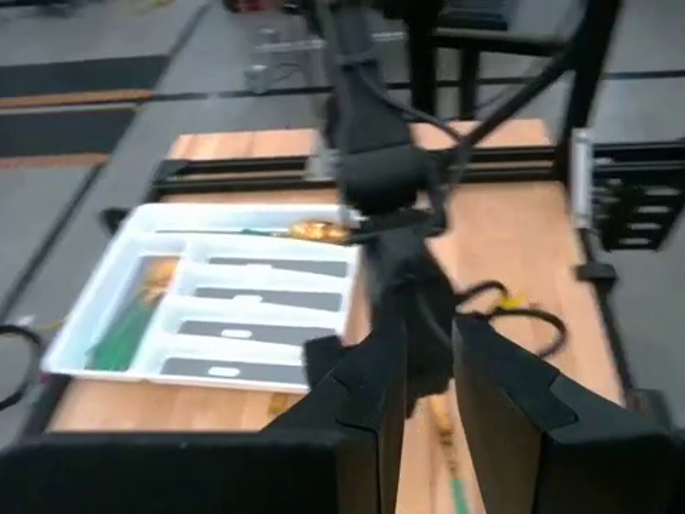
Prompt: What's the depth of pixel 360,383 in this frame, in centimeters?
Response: 7.1 centimeters, roughly.

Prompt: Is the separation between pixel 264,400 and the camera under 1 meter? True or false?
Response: true

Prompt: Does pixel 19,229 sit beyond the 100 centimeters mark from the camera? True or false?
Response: true

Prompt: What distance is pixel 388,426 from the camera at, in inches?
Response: Looks like 2.8 inches.

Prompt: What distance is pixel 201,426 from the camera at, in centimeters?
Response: It's about 59.0 centimeters away.

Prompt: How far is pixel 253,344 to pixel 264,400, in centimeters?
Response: Close to 8.1 centimeters.

